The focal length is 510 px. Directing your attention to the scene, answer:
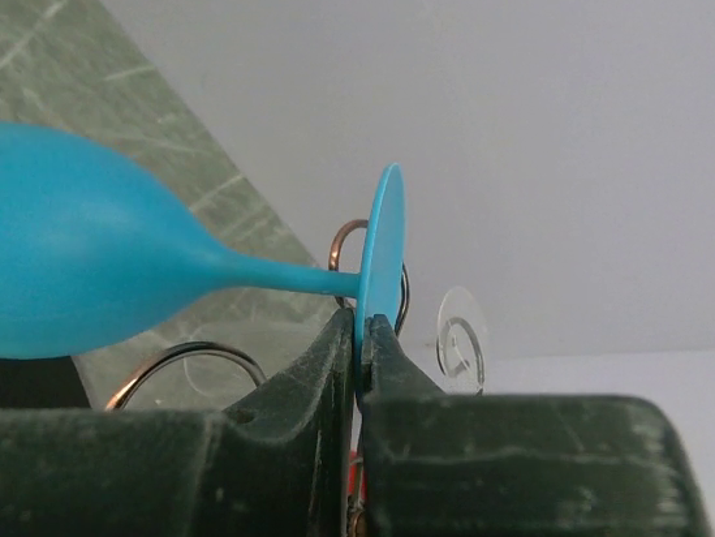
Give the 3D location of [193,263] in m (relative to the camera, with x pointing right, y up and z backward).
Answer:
(-0.050, 0.001, -0.159)

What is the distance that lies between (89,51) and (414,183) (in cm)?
33.9

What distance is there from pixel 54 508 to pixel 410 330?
726 millimetres

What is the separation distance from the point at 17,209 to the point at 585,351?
25.76 inches

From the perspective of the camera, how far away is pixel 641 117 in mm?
411

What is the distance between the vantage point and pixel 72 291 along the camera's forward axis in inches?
5.83

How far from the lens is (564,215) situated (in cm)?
51.2

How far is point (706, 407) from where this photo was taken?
52.7 centimetres

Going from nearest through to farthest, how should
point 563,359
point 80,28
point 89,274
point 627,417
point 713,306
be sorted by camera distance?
point 627,417 → point 89,274 → point 80,28 → point 713,306 → point 563,359

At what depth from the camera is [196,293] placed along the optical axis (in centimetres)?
16.6

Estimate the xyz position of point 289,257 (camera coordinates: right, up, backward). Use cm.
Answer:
(-8.7, 1.5, -67.2)

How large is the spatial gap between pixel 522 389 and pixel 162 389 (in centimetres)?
43.4

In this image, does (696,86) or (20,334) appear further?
(696,86)

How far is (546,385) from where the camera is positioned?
646mm

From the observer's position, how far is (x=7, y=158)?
151mm

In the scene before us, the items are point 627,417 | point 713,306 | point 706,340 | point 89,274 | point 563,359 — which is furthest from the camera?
point 563,359

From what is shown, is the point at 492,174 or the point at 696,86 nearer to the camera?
the point at 696,86

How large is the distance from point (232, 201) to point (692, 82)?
0.468 metres

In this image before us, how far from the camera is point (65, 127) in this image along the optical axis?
1.505ft

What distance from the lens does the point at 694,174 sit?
431 mm

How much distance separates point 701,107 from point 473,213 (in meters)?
0.230

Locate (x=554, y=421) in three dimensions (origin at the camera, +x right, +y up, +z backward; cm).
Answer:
(1.3, -1.0, -3.4)

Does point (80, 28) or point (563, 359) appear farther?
point (563, 359)
